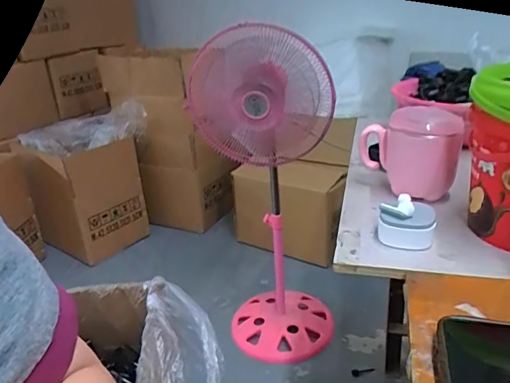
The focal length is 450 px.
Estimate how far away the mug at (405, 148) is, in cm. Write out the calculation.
Edge pixels: (357, 145), (462, 145)
Real span ≈ 12.2 cm
Span in pixels = 462 − 357 = 105 px
Distance from the camera = focal length × real span / span in pixels = 450 × 12.2 / 105 = 52.3 cm
